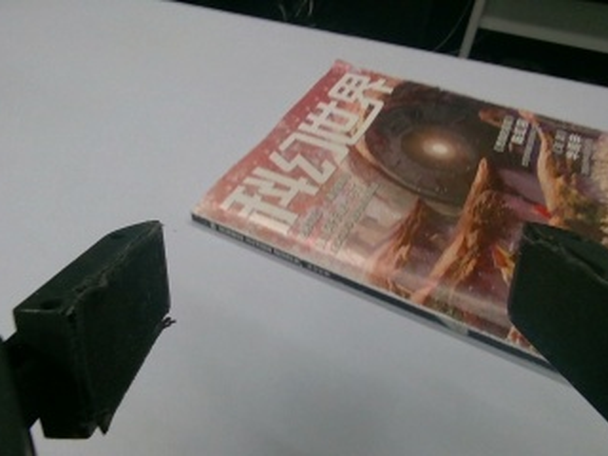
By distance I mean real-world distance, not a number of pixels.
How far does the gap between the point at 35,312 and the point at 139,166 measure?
0.20m

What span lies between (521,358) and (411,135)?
150mm

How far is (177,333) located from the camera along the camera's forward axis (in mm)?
172

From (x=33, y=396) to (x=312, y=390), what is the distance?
4.36 inches

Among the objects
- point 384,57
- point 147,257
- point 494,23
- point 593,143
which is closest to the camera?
point 147,257

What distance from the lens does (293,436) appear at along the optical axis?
146mm

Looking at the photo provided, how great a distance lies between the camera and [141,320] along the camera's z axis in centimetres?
8.4

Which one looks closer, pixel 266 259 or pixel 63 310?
pixel 63 310

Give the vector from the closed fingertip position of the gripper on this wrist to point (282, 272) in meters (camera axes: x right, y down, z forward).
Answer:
(-0.020, 0.015, 0.085)

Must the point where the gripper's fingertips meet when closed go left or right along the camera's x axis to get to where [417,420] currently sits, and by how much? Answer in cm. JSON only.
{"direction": "right", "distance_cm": 3.2}

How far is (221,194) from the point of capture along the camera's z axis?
0.22 m

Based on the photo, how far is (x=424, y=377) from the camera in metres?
0.16

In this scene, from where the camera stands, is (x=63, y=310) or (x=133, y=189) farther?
(x=133, y=189)

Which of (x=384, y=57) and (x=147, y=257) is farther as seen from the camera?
(x=384, y=57)

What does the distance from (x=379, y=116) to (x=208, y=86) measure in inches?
5.36

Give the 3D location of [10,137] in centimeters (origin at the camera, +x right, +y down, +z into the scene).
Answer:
(-19.0, -5.8, 26.5)

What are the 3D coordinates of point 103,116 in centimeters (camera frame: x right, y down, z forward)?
(-13.9, -7.7, 28.6)

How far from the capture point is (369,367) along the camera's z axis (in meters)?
0.17

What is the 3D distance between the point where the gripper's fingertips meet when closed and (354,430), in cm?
7.6

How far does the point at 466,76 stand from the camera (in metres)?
0.35

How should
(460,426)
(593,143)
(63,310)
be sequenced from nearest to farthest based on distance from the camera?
(63,310) < (460,426) < (593,143)

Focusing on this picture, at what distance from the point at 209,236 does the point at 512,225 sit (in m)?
0.15

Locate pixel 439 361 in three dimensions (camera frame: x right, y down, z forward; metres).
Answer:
(0.055, 0.055, 0.168)

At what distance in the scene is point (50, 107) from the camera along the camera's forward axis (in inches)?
11.50

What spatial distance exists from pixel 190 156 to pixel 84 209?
0.226 ft

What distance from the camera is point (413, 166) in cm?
24.3

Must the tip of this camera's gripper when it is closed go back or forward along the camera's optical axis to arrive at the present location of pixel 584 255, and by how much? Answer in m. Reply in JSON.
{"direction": "back", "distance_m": 0.036}
